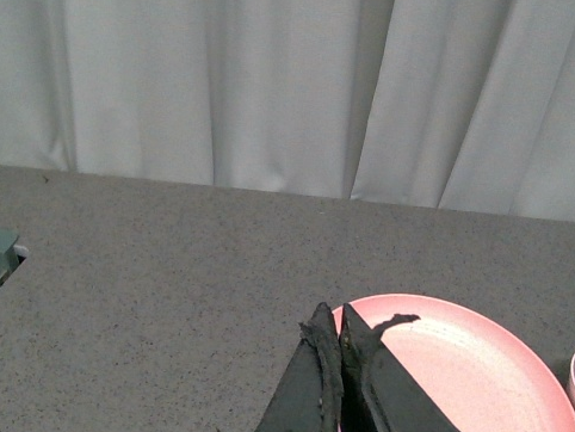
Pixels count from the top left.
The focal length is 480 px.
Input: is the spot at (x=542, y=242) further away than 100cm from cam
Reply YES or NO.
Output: NO
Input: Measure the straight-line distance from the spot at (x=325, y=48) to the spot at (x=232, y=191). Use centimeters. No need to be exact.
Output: 23
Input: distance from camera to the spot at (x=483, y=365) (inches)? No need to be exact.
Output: 17
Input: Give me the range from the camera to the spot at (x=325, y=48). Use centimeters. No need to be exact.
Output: 58
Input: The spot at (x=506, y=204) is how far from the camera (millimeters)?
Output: 677
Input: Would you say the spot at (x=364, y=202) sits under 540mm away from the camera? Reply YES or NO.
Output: NO
